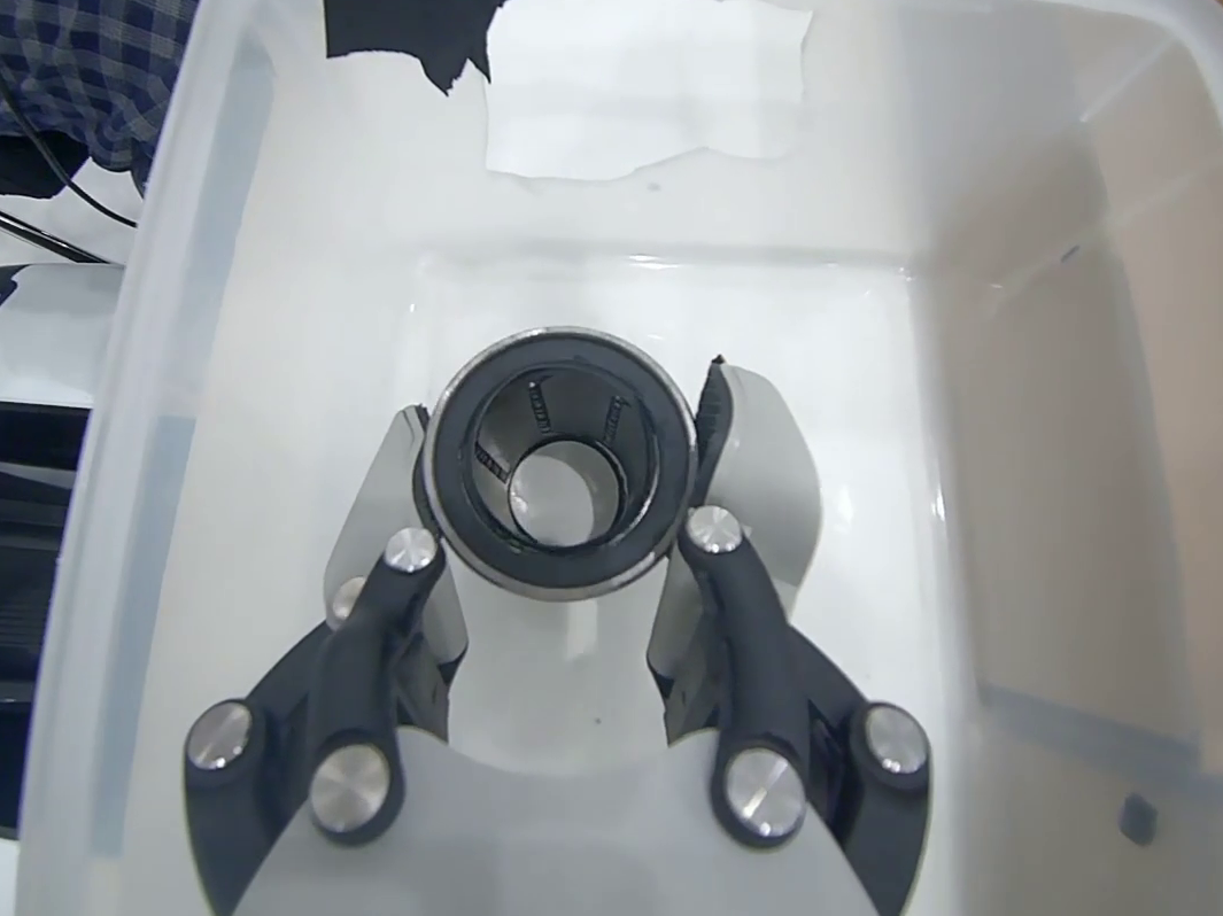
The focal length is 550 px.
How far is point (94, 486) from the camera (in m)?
0.080
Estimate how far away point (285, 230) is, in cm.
12.8
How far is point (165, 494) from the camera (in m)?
0.092
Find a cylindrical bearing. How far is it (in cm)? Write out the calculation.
Pixel: (454, 475)
Opposite edges: (559, 327), (559, 599)
Span in the image = 599 - 327 = 272 px
Physical span: about 5.2 cm
Distance = focal length * physical span / span in the image = 550 * 5.2 / 272 = 10.5 cm
